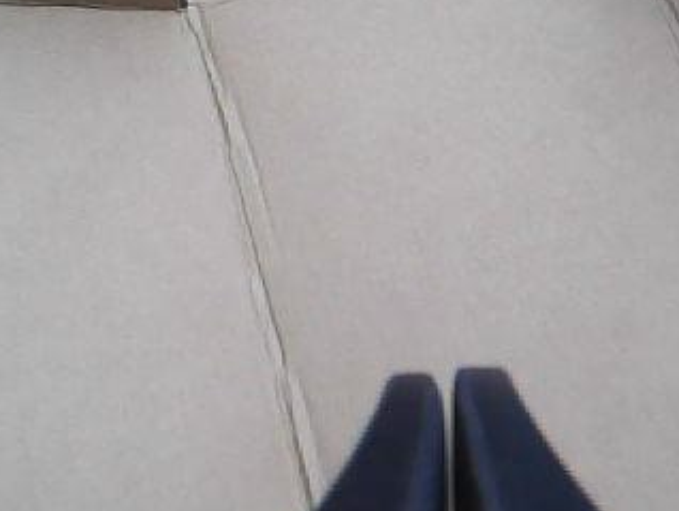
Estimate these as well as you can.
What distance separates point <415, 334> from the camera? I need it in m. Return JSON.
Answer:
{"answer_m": 0.360}
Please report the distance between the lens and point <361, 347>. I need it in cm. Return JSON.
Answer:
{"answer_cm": 36.1}
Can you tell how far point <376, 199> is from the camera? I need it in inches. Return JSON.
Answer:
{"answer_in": 15.1}
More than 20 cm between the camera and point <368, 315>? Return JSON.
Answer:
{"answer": true}
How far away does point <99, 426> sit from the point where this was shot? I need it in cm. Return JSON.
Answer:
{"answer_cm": 34.9}
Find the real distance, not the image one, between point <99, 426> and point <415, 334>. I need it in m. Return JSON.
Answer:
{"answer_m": 0.105}
